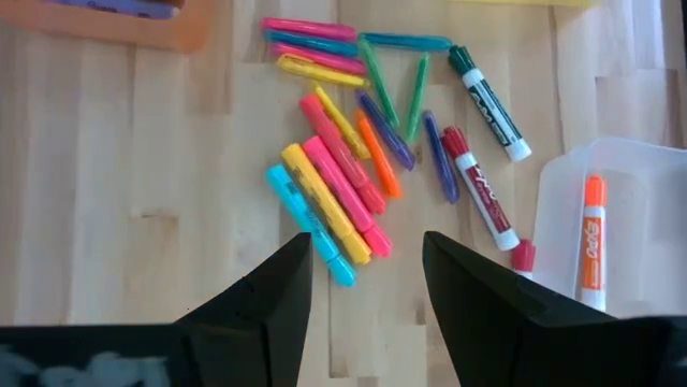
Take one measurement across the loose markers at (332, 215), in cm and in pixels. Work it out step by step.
Physical size ≈ 12.1 cm
Endpoints: (286, 146), (364, 263)
Size in pixels = sqrt((364 - 286)^2 + (263 - 146)^2) = 141 px
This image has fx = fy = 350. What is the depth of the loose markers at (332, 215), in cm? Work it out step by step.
Distance from the camera = focal length * physical size / size in pixels = 350 * 12.1 / 141 = 30.0 cm
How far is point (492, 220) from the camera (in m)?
0.311
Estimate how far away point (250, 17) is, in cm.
32.4
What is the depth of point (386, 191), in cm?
31.4
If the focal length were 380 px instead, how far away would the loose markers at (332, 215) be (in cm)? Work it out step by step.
Distance from the camera = focal length * physical size / size in pixels = 380 * 12.1 / 141 = 32.6 cm
